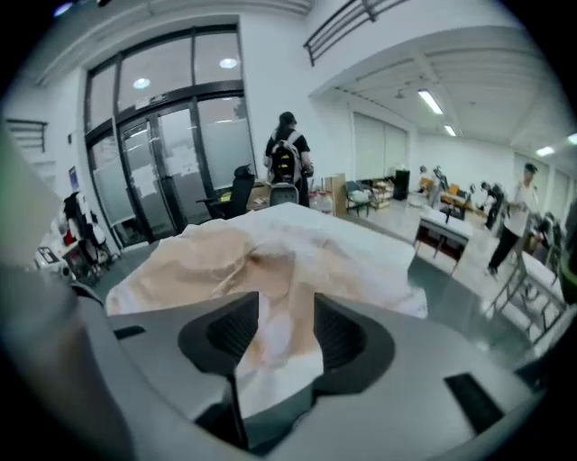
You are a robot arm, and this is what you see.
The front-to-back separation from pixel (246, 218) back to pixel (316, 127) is 1.68 metres.
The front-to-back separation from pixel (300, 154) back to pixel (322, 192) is 0.85 metres.
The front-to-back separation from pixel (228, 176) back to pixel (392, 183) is 1.36 metres.
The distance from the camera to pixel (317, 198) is 2.08 metres.
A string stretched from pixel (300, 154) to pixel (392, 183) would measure 4.27 metres.
